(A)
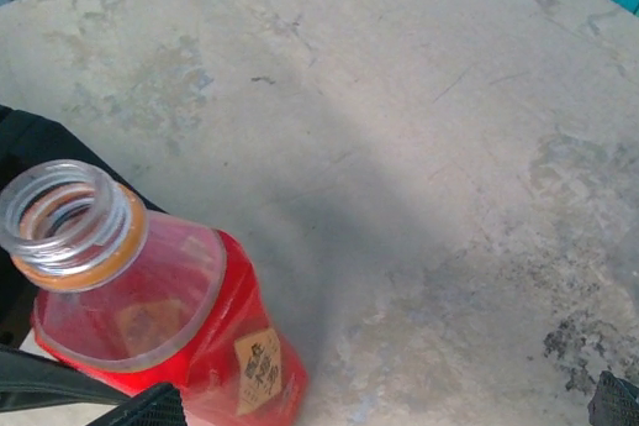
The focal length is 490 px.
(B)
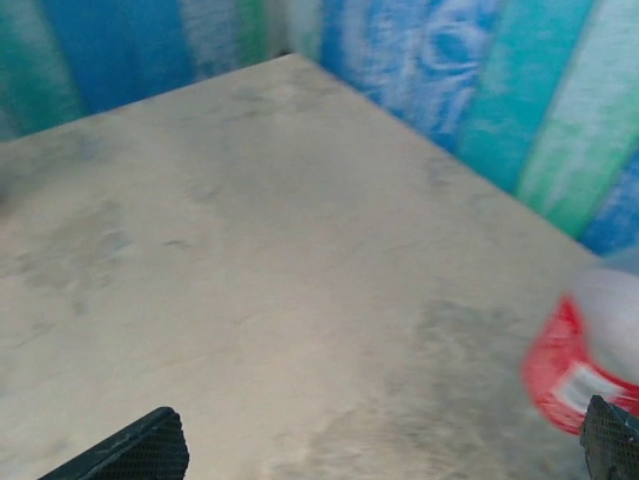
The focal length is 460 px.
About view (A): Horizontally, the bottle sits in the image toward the left.
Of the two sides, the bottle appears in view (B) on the right.
